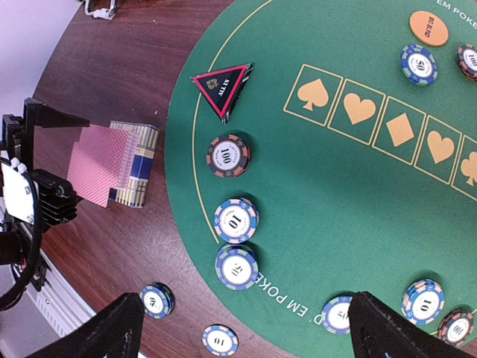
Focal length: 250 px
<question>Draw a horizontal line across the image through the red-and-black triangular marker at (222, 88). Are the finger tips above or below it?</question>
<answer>below</answer>
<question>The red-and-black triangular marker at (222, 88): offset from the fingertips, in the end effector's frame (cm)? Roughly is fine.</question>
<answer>2 cm to the left / 7 cm up / 20 cm forward</answer>
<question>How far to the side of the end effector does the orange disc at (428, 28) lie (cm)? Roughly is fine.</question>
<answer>20 cm to the right</answer>
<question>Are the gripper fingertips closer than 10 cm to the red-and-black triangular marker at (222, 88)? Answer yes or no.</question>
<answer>no</answer>
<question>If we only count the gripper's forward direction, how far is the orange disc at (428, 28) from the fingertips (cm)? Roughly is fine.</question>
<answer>18 cm</answer>
